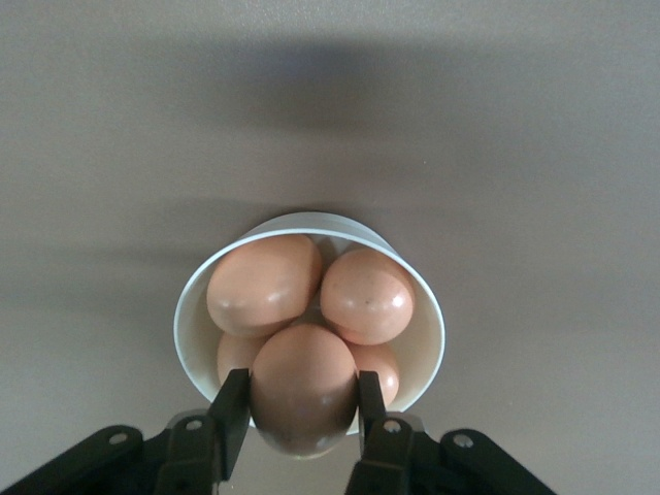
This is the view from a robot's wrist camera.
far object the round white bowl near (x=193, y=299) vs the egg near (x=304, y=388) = round white bowl
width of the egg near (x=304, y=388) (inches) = 1.5
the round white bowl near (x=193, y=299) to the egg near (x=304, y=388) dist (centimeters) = 6.8
